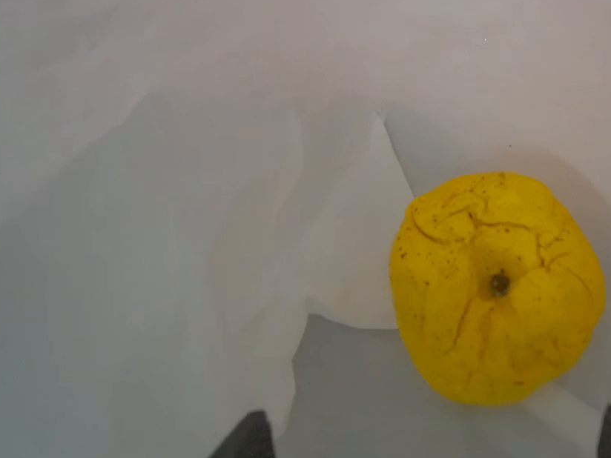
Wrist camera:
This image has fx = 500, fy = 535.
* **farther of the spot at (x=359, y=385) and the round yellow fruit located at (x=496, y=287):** the spot at (x=359, y=385)
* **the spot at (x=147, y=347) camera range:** 26 cm
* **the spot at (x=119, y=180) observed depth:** 30 cm
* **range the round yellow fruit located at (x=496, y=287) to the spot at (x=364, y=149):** 11 cm
